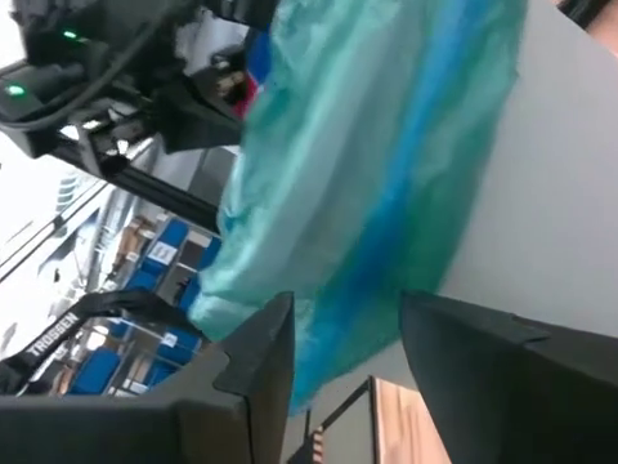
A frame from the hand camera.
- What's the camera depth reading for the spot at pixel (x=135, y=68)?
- It's about 14 inches away.
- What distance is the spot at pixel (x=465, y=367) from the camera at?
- I'd say 3 inches.
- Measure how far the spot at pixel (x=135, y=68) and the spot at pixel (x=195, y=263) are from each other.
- Looks like 180 inches.
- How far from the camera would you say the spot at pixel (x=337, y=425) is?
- I'd estimate 93 inches.
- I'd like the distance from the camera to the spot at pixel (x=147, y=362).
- About 141 inches.
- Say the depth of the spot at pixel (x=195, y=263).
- 187 inches.
